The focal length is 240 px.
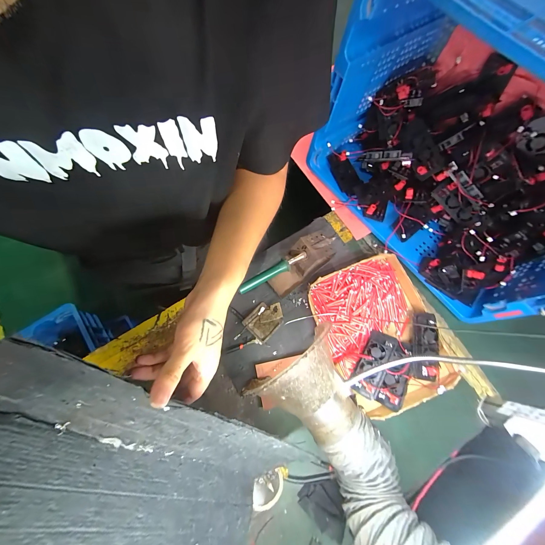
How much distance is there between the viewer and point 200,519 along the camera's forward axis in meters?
0.342

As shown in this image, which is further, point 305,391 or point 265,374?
point 265,374

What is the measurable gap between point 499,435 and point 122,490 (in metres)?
0.668

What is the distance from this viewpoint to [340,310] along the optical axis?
21.78 inches

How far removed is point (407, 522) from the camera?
1.178 feet

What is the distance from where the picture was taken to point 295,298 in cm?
59.1

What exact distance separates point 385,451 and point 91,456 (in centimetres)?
43.9

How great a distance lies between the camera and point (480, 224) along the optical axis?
1.848 feet

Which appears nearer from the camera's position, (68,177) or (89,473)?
(68,177)

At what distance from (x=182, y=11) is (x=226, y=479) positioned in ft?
1.853

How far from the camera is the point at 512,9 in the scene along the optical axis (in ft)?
1.022

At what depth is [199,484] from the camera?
35.9 centimetres

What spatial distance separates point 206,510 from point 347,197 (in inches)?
27.12

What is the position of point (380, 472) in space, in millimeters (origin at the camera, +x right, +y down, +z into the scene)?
(182, 335, 402)

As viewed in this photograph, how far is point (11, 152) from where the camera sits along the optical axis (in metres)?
0.193

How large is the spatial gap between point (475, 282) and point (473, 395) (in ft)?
0.818

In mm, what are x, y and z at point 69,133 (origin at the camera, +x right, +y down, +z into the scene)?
(-164, -112, 195)

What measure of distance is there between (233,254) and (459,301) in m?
0.552

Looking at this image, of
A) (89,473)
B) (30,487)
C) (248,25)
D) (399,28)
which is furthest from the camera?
(399,28)

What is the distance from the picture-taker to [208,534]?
13.47 inches

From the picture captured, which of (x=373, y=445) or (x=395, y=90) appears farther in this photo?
(x=395, y=90)

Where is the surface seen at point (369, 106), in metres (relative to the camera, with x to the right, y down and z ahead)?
(0.237, -0.404, 0.585)

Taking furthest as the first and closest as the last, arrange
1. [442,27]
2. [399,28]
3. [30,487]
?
[442,27] → [399,28] → [30,487]
